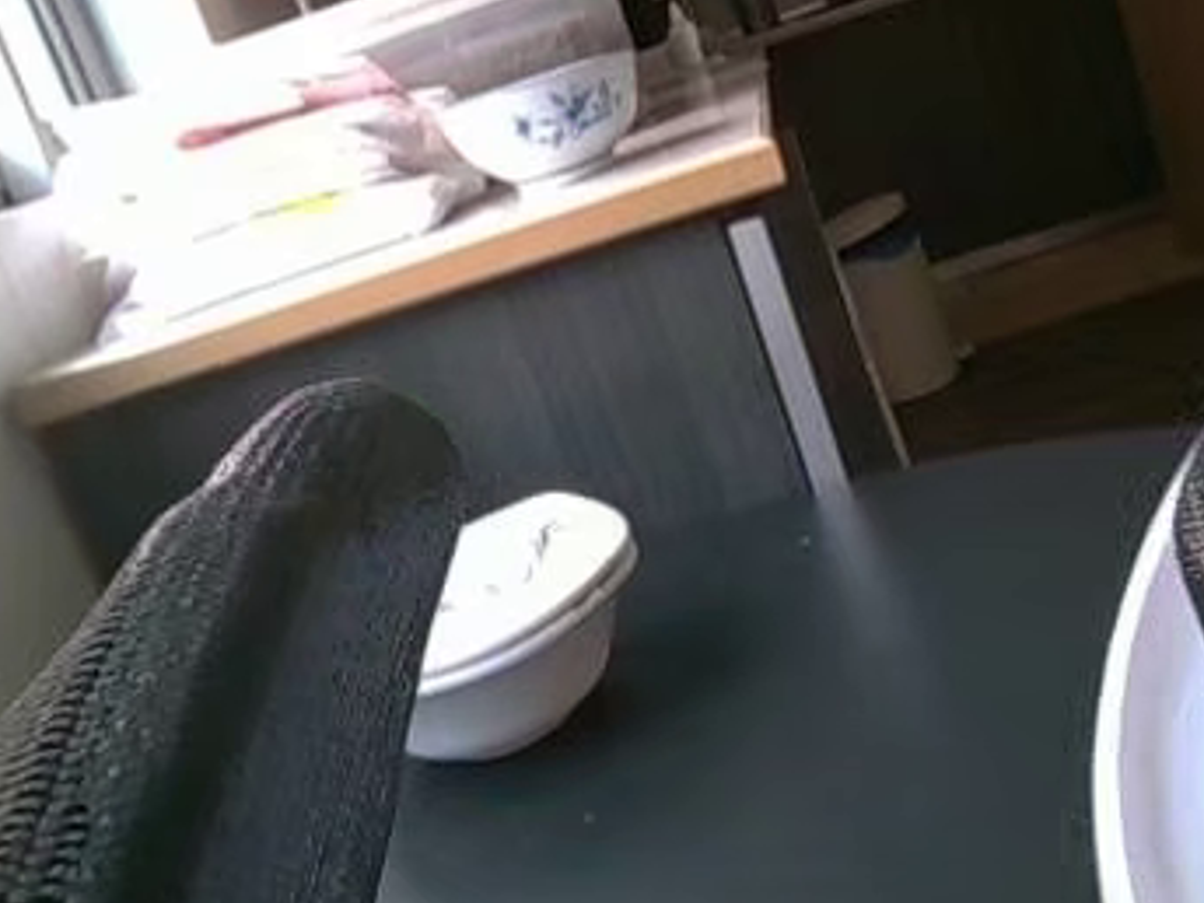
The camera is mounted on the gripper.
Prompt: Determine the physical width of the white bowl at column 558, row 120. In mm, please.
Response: Just about 55 millimeters.

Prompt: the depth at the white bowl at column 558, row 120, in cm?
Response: 79.3 centimeters.

